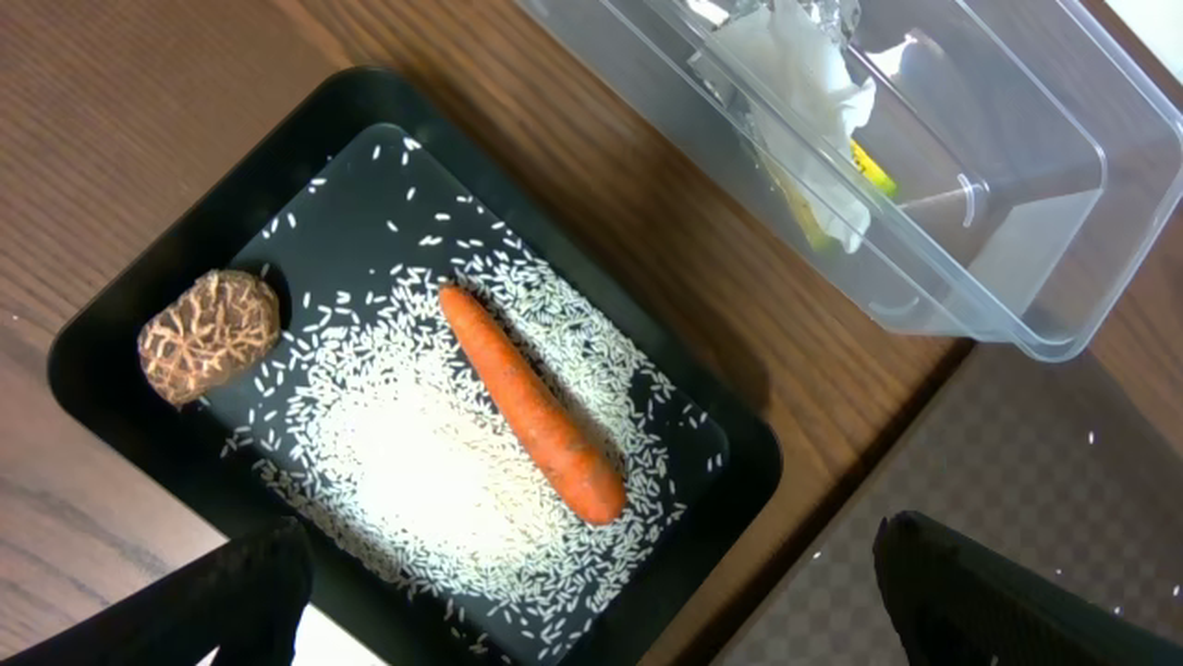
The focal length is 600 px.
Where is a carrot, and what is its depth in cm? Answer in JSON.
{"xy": [573, 463], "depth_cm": 27.7}
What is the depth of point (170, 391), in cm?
25.4
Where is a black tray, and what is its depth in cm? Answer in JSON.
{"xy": [167, 437], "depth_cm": 26.6}
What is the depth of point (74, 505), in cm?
26.4
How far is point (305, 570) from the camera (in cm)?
9.5
